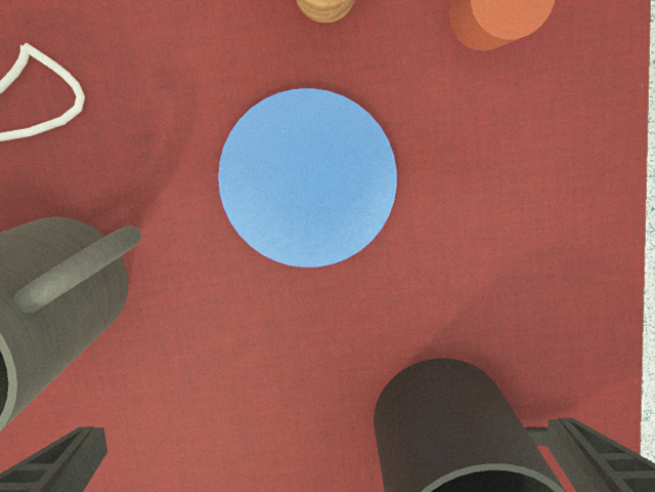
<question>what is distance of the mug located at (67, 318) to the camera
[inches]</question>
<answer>8.3 inches</answer>
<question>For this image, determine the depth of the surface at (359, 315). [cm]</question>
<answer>28.2 centimeters</answer>
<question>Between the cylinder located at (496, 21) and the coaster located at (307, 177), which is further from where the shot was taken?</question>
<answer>The coaster</answer>
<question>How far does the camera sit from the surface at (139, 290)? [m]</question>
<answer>0.277 meters</answer>
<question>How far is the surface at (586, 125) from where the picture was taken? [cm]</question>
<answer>25.7 centimeters</answer>
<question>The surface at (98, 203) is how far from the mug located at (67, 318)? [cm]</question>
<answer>7.7 centimeters</answer>
